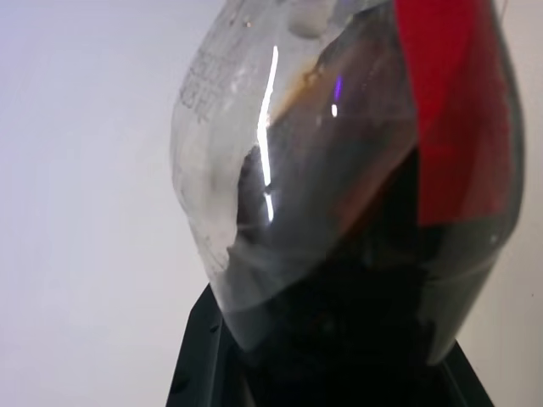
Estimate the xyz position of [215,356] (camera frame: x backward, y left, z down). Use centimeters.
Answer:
(-6.5, 1.1, 2.9)

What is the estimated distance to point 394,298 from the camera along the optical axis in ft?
0.249

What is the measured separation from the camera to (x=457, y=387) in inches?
2.59

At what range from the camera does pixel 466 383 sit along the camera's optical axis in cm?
6.7

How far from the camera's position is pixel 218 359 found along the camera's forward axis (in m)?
0.065

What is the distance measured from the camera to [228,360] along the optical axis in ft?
0.215

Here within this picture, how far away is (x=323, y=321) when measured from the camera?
7.0cm

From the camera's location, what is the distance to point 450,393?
66 millimetres

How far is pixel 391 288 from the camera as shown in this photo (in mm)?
80

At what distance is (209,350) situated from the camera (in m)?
0.067
